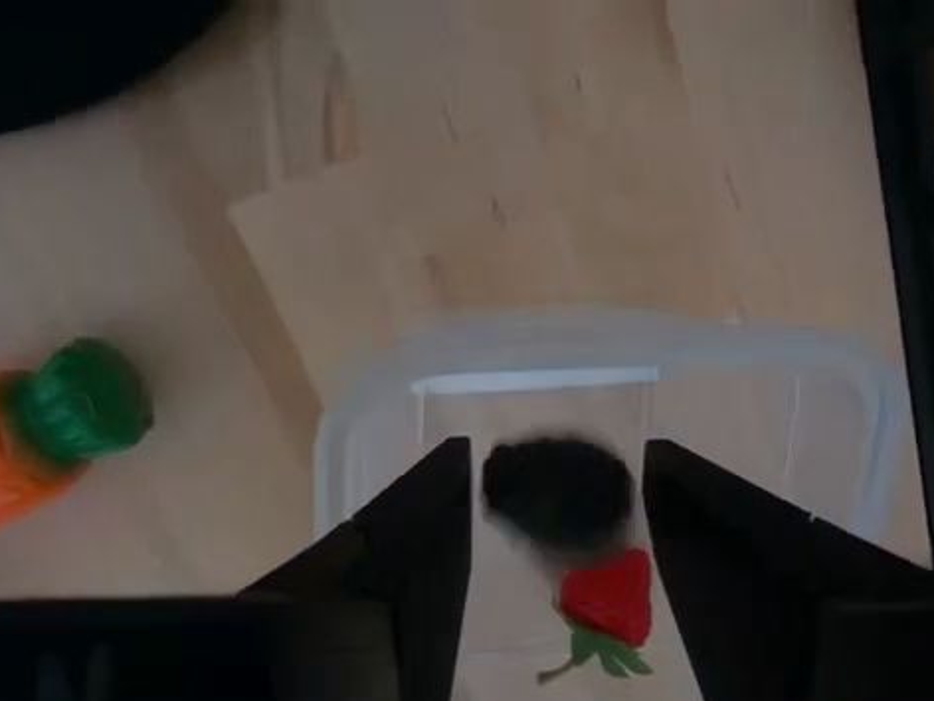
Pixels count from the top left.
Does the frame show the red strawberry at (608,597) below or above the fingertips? Below.
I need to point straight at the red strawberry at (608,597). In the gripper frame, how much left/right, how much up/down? Right: 2.8 centimetres / down: 10.6 centimetres.
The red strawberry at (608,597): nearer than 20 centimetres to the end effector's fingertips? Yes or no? Yes.
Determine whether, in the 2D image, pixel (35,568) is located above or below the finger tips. Below.
